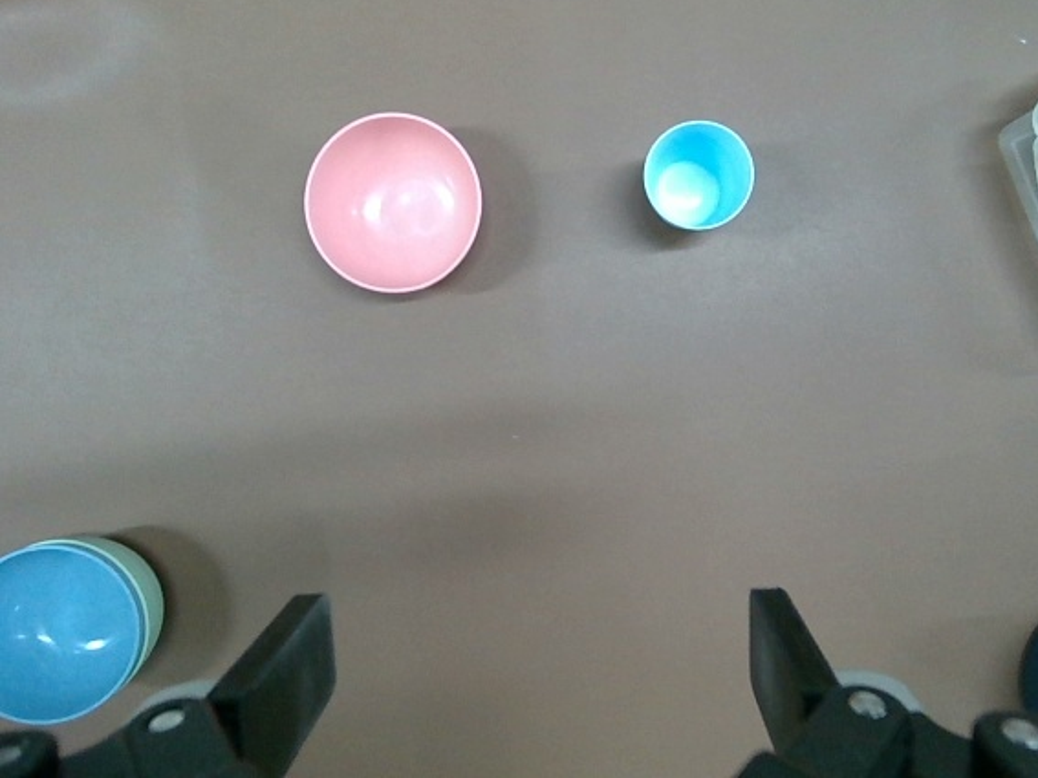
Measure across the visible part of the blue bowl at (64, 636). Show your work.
True size ≈ 13.4 cm
Edge pixels: (72, 546), (72, 718)
Size in pixels = 718 − 546 = 172 px
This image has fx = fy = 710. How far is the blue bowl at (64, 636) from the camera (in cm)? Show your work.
Depth = focal length × true size / size in pixels = 710 × 13.4 / 172 = 55.3 cm
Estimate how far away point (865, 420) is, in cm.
57.5
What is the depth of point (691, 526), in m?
0.584
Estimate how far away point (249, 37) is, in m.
0.578
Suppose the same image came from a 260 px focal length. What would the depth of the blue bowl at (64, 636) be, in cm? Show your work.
Depth = focal length × true size / size in pixels = 260 × 13.4 / 172 = 20.3 cm
